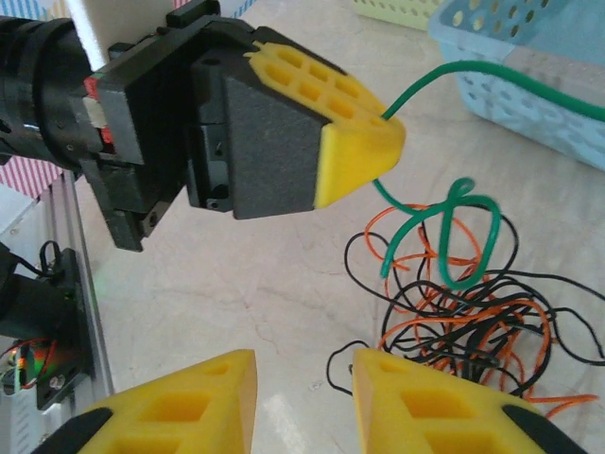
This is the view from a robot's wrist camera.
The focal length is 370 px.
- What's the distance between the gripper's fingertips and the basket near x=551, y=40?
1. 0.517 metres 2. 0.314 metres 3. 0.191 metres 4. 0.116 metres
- 2. 0.314 metres
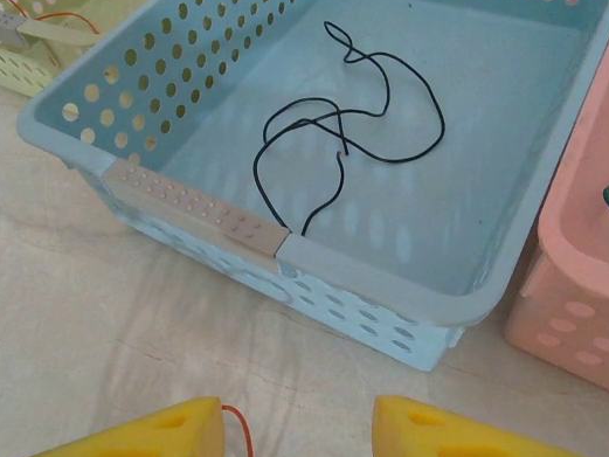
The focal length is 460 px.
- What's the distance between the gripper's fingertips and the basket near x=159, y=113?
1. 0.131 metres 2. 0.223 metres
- 2. 0.223 metres
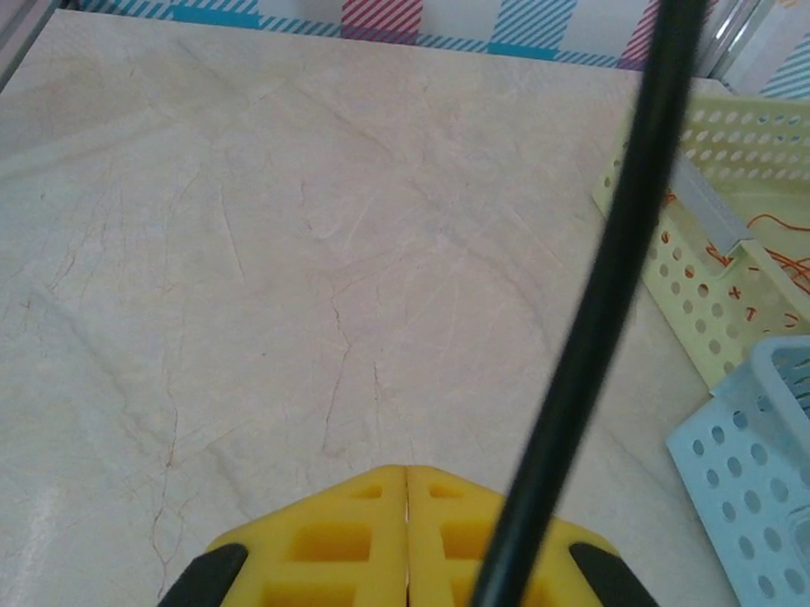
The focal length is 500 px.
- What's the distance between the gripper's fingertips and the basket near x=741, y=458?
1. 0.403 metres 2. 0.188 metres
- 2. 0.188 metres
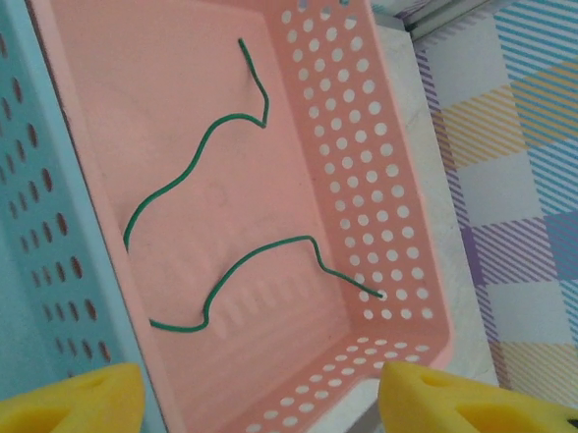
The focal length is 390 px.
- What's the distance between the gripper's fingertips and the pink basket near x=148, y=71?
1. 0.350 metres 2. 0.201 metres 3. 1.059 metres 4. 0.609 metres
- 2. 0.201 metres
